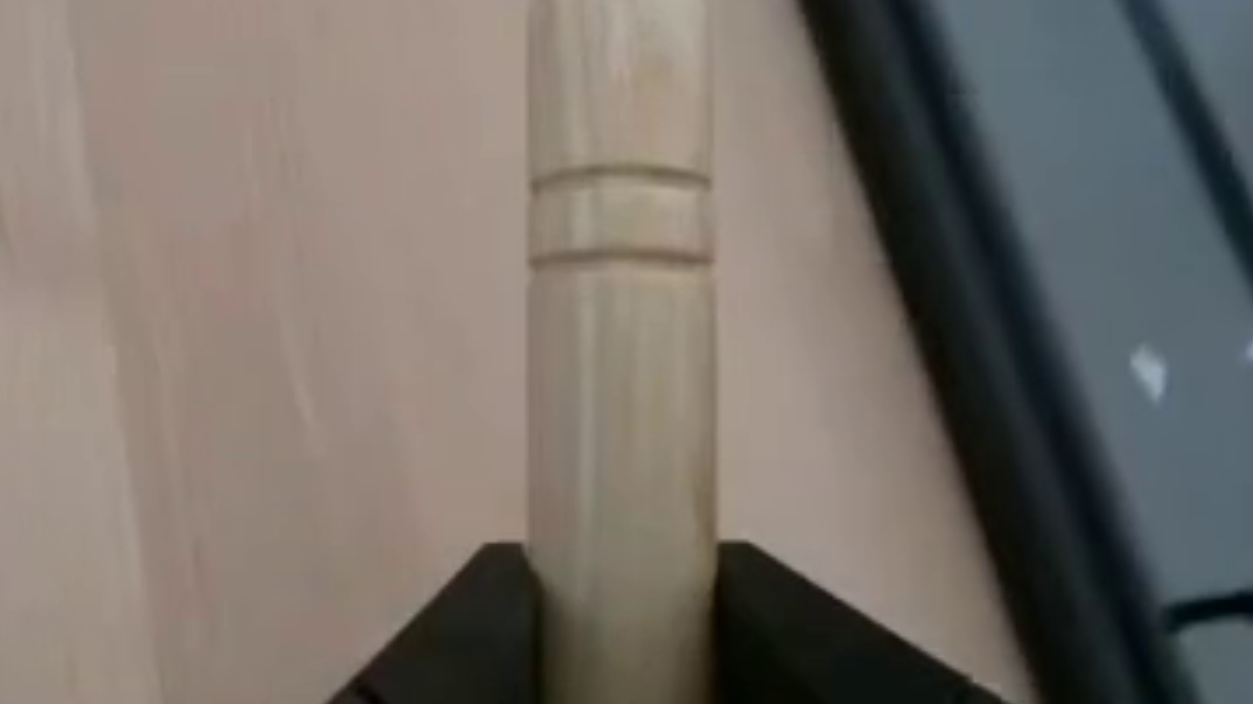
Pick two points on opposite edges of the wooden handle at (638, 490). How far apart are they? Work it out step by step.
Physical size ≈ 1.6 cm
Edge pixels: (530, 490), (715, 490)
Size in the image = 715 − 530 = 185 px
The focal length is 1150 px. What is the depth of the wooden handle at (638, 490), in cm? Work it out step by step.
Distance = focal length × physical size ÷ size in the image = 1150 × 1.6 ÷ 185 = 9.9 cm
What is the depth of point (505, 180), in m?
0.231
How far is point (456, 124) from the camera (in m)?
0.233
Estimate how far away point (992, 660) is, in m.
0.218
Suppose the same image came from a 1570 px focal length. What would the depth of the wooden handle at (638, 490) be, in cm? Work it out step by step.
Distance = focal length × physical size ÷ size in the image = 1570 × 1.6 ÷ 185 = 13.6 cm
